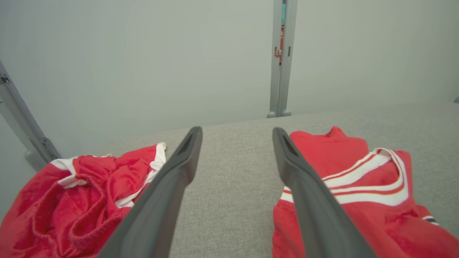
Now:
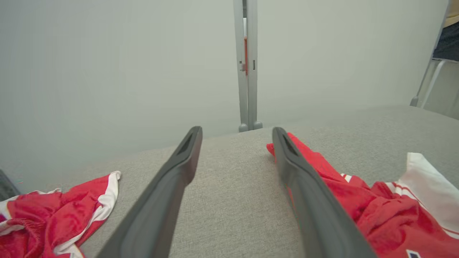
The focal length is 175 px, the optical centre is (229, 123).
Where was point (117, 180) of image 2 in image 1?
[164, 150]
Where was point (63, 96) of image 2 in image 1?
[105, 74]
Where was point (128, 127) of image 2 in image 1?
[162, 108]
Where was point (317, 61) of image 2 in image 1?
[355, 51]
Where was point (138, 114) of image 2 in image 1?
[172, 96]
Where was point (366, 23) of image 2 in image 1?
[413, 13]
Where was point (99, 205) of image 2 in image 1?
[151, 169]
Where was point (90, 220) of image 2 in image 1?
[145, 181]
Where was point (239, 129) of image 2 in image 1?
[267, 116]
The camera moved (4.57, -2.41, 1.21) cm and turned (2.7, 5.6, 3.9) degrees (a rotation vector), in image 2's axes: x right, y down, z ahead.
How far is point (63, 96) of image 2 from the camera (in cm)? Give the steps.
In image 1: (105, 74)
Lens distortion: too large to triangulate
Depth by eye ≈ 55.9 cm
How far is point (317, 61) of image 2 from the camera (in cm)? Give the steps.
In image 1: (355, 51)
Lens distortion: small
Without the rotation = (355, 51) rotated by (-2.7, -5.6, -3.9) degrees = (324, 57)
Parallax in x = 324 − 317 = 7 px, too small to triangulate
Depth by eye ≈ 71.1 cm
